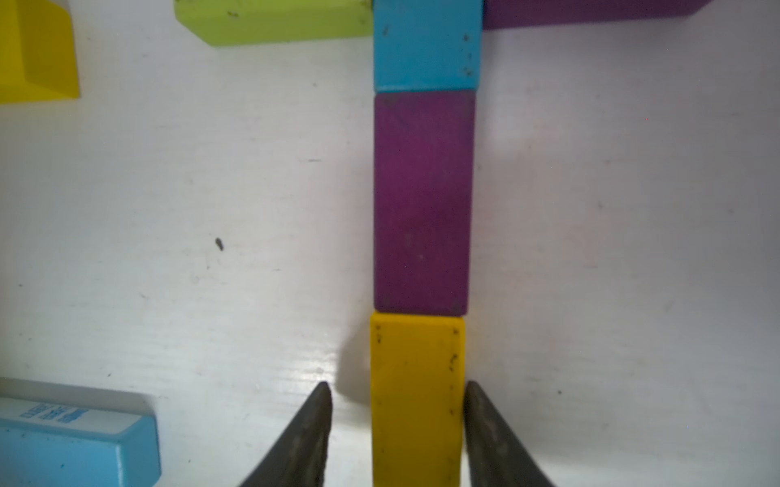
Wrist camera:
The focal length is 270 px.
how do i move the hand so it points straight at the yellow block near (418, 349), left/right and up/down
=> 0.8 cm to the right / 2.3 cm up
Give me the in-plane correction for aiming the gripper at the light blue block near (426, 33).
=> 0.9 cm to the right / 10.2 cm up
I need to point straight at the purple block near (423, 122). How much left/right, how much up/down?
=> 0.8 cm to the right / 8.1 cm up
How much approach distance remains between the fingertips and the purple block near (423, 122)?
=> 2.0 cm
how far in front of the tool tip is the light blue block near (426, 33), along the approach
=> 2.6 cm
